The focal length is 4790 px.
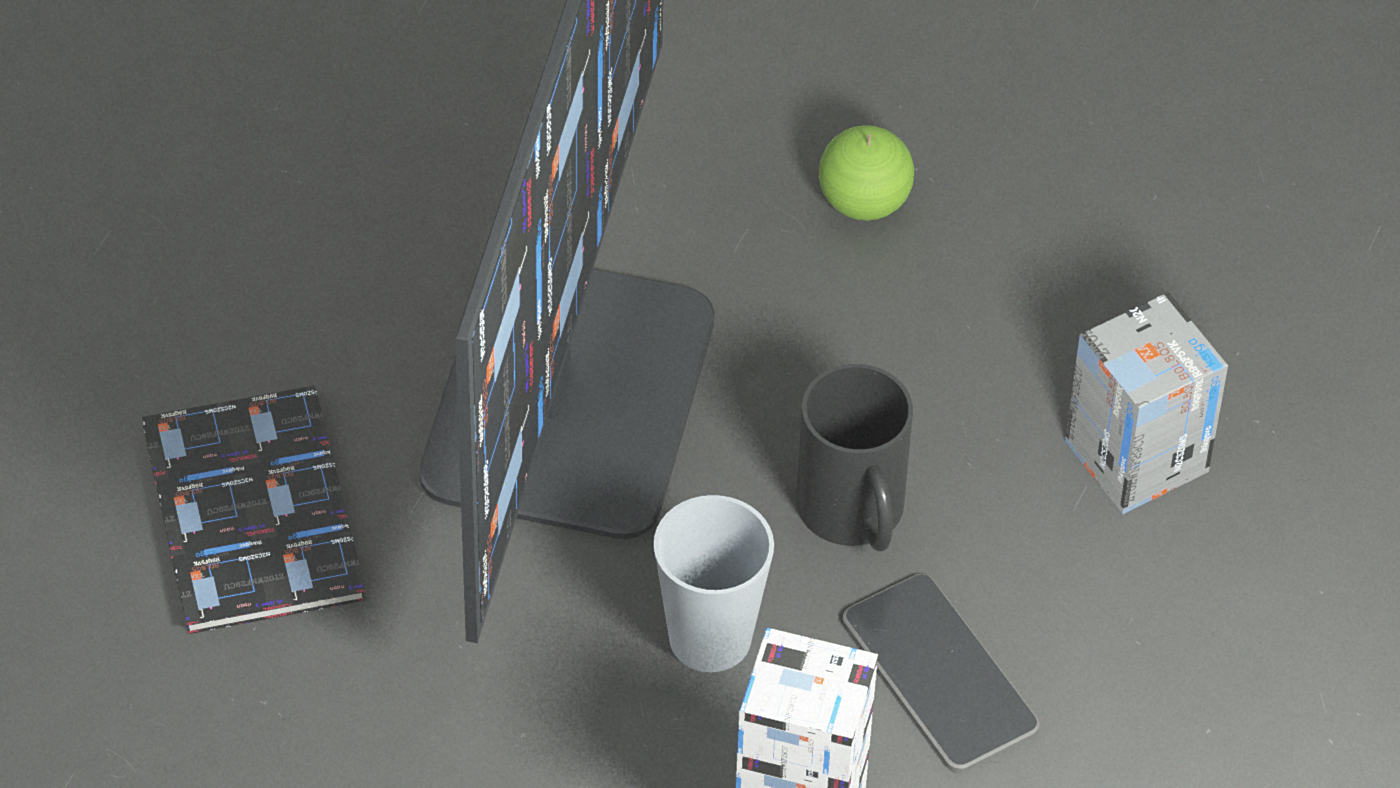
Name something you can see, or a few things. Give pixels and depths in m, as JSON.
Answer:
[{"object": "book", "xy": [253, 509], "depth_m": 3.280}, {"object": "phone", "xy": [941, 672], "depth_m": 3.215}]

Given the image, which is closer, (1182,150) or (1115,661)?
(1115,661)

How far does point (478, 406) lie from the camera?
295.3cm

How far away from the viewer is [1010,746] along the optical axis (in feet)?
10.449

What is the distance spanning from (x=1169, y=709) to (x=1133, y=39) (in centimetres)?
59.3

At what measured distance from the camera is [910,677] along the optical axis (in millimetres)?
3212

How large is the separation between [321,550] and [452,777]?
0.650 ft

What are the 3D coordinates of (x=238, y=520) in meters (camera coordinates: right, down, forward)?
(-0.316, 0.087, 3.274)

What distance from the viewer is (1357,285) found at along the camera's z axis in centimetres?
343.0

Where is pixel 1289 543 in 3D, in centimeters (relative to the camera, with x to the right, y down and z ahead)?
(40.6, 10.3, 329.4)

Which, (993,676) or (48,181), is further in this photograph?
(48,181)

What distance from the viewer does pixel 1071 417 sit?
10.870 feet

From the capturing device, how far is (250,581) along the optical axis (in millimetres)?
3244

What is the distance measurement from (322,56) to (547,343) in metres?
0.455

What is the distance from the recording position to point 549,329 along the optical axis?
317.6 centimetres

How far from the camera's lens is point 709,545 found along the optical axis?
320.4 cm

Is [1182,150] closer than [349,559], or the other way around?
[349,559]

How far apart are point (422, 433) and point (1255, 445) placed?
0.582 meters
